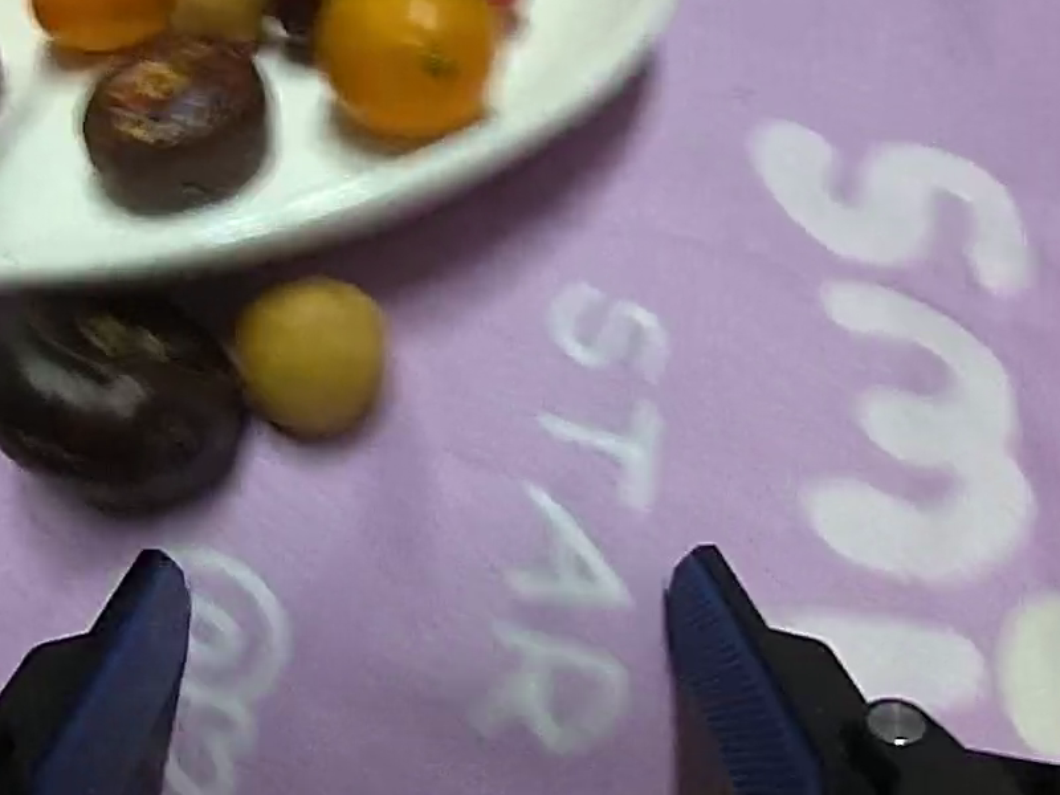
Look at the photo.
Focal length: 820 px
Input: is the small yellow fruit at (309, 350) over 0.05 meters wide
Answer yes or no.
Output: no
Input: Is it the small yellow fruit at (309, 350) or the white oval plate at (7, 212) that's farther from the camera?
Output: That's the white oval plate.
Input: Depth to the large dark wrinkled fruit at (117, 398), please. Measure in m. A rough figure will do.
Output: It's 0.11 meters away.
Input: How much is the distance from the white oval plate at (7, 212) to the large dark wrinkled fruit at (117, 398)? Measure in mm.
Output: Somewhere around 73 millimeters.
